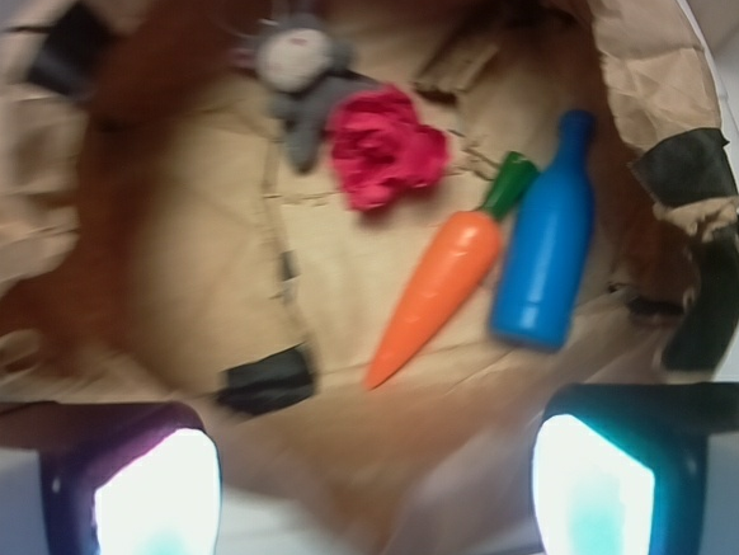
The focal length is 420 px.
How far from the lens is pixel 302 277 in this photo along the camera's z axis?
217 millimetres

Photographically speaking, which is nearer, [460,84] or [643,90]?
[643,90]

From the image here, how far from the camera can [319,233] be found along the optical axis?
0.719ft

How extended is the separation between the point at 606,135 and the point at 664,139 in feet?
0.300

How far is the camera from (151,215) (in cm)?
22.5

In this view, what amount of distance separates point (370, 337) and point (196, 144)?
145mm

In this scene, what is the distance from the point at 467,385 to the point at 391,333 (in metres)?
0.042

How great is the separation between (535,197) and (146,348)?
0.208m

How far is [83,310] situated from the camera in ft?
0.628

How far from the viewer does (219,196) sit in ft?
0.740

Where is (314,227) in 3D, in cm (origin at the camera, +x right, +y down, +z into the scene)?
(-2.9, -2.6, 22.0)

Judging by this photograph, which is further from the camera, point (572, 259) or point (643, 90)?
point (572, 259)

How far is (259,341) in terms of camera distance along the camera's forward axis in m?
0.213

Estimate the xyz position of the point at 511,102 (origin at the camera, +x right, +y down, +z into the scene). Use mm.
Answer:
(74, -91, 216)

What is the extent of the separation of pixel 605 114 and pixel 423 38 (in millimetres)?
101

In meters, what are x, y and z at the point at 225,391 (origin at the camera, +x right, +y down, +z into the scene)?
(-0.073, 0.058, 0.208)

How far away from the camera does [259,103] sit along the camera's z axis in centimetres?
23.0

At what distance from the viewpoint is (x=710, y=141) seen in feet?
0.342

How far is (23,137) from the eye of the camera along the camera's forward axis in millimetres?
138

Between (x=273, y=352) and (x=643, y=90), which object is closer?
(x=643, y=90)

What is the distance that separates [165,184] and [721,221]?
0.790ft
